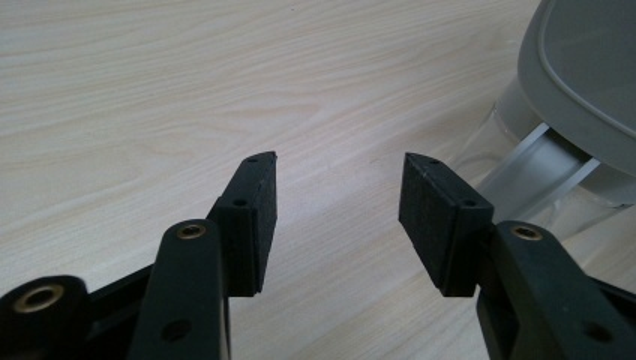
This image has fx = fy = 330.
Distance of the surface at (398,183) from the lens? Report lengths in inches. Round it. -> 8 in.
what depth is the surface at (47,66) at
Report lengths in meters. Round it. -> 0.22 m.
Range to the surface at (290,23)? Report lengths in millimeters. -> 291 mm.
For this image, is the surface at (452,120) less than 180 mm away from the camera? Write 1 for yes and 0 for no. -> 0
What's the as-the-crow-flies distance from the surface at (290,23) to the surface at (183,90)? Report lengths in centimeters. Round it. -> 12 cm.
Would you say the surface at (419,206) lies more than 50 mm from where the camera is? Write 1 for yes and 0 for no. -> 1
